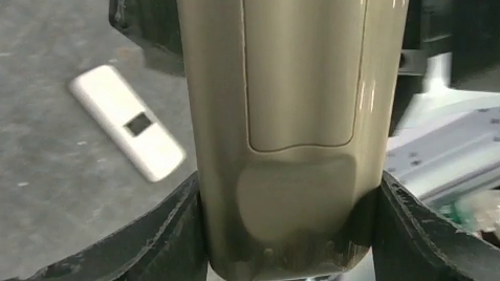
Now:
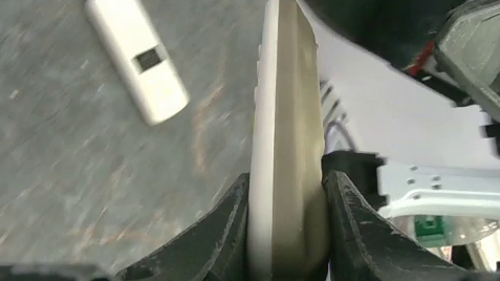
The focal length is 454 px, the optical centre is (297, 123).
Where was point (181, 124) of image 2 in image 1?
[183, 176]
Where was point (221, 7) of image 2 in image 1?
hidden
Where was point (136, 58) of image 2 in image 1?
[127, 125]
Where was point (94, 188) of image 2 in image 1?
hidden
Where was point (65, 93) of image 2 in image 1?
[69, 173]
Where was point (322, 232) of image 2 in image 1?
moved
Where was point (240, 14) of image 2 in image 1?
hidden
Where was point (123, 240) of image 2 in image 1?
out of view
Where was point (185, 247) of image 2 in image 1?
on the gripper
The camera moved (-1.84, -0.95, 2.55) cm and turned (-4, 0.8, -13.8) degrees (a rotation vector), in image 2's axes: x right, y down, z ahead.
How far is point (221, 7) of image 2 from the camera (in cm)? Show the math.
In image 1: hidden, so can't triangulate
Depth by eye: about 60.5 cm
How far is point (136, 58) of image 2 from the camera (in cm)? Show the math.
In image 1: (127, 125)
Lens distortion: small
With the camera's turn undone = (127, 125) rotated by (4, -0.8, 13.8) degrees = (127, 52)
Shift in x = 127 - 136 = -9 px, too small to triangulate
Depth by eye: about 43.4 cm
